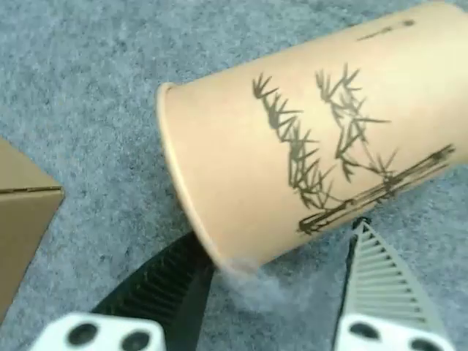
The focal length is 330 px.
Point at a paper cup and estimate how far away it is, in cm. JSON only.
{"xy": [308, 140], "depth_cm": 8.5}
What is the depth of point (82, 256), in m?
0.179
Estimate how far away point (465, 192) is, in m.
0.130
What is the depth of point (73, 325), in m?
0.074
